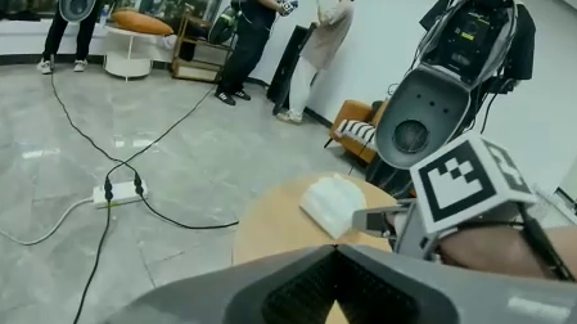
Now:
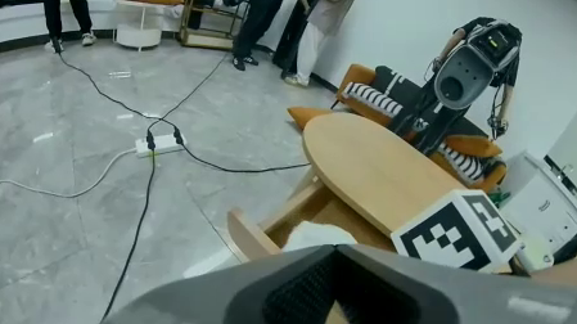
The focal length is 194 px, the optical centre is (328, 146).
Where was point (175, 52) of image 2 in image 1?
[163, 83]
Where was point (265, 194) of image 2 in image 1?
[230, 262]
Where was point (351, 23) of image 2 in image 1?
[346, 57]
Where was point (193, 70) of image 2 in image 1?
[177, 104]
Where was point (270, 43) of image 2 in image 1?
[264, 76]
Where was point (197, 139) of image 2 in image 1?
[161, 187]
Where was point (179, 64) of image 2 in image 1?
[163, 98]
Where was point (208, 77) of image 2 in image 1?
[190, 113]
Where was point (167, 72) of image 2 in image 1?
[148, 106]
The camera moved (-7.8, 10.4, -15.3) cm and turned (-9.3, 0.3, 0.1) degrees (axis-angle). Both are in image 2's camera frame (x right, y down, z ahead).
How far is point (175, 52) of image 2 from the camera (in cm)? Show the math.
Match in image 1: (163, 83)
Lens distortion: too large to triangulate
Estimated depth: about 150.6 cm
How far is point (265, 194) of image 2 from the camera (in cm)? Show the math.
Match in image 1: (230, 262)
Lens distortion: too large to triangulate
Estimated depth: about 78.4 cm
